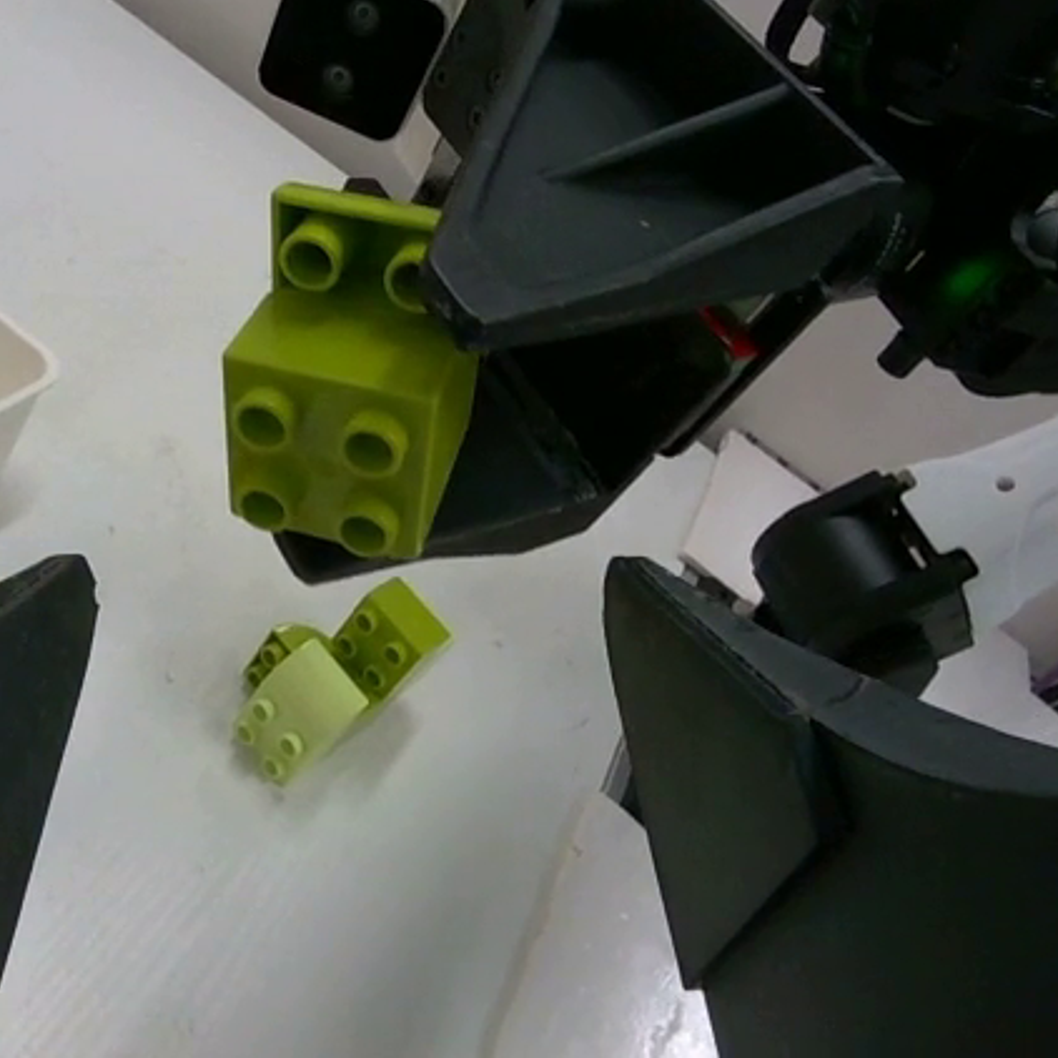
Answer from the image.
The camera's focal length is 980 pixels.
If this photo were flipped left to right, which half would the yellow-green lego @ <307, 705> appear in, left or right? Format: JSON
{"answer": "right"}
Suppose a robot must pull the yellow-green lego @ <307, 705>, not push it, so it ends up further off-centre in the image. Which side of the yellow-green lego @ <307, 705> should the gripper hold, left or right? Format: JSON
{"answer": "left"}
